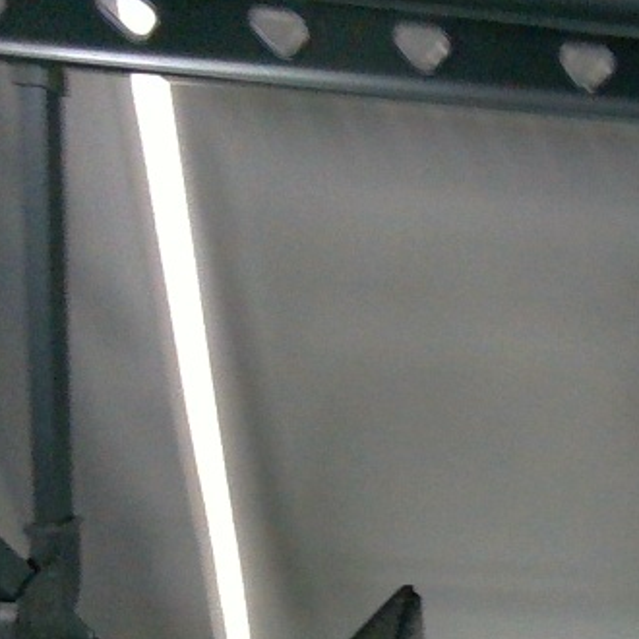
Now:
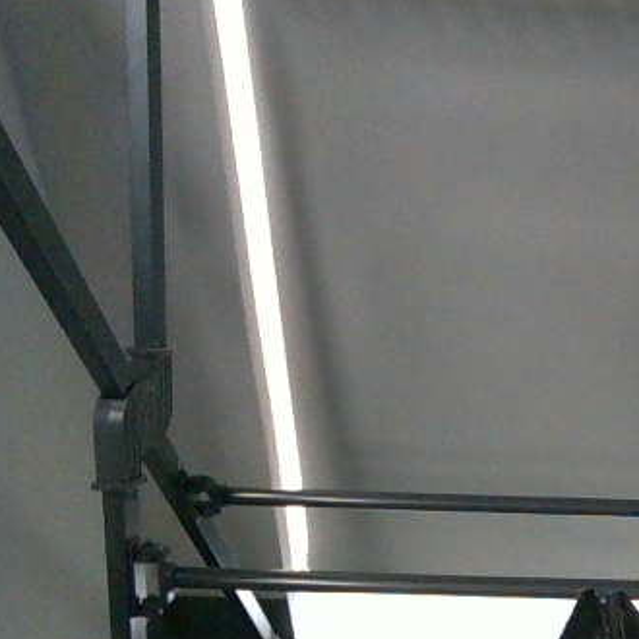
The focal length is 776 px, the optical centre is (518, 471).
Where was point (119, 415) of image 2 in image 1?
[10, 615]
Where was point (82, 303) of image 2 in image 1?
out of view
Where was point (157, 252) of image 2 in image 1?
[58, 424]
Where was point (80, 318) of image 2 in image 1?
out of view
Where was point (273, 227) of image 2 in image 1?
[208, 343]
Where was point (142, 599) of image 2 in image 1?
out of view
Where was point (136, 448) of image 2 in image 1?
out of view
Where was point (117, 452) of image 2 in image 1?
out of view
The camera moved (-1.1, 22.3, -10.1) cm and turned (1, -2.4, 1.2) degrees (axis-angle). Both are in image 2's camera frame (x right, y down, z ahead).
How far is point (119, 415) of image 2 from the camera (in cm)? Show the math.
Same point in image 1: (10, 615)
Lens distortion: small
Corrected for the turn = (10, 615) rotated by (-1, 2.4, -1.2) degrees = (57, 635)
Shift in y = 635 - 415 = 220 px
Pixels from centre = 635 - 471 = 164 px
Depth = (focal length × move down - pixels from centre × move ahead) / shift = (776 × 22.3 - 164 × (-10.1)) / 220 = (17304.8 - (-1656.4)) / 220 = 18961.2 / 220 = 86.2 cm
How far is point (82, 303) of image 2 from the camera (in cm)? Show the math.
Same point in image 1: out of view, so can't triangulate
Depth by eye ≈ 75.4 cm
